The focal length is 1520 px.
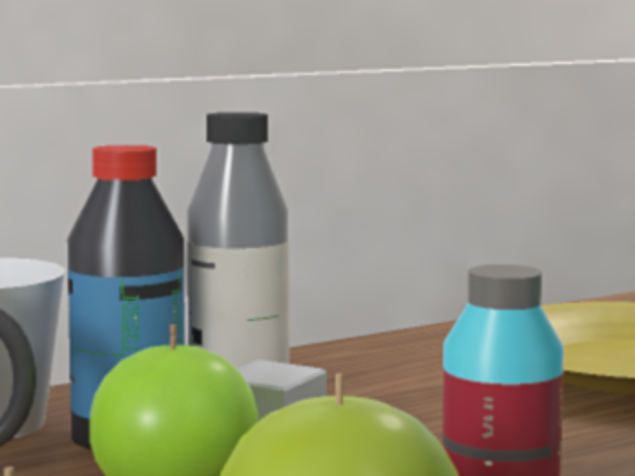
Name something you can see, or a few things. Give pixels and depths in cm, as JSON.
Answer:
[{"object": "bottle", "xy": [238, 247], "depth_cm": 72.1}]

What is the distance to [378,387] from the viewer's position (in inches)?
32.20

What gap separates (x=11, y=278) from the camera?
770 mm

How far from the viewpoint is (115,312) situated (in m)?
0.695

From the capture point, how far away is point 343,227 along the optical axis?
4.096 ft

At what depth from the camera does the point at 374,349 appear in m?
0.900

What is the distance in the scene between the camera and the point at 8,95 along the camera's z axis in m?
1.066

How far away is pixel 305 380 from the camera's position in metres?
0.692
